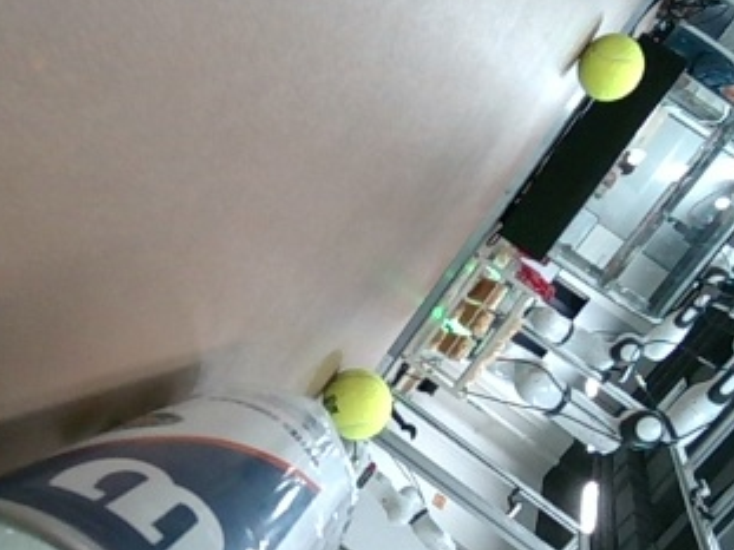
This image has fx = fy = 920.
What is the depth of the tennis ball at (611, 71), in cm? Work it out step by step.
Physical span ≈ 6.6 cm
Opposite edges: (611, 34), (611, 100)
Span in the image = 100 - 34 = 66 px
Distance = focal length * physical span / span in the image = 920 * 6.6 / 66 = 92.0 cm
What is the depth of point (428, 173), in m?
0.522
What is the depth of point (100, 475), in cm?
17.3
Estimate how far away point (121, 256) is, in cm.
18.1
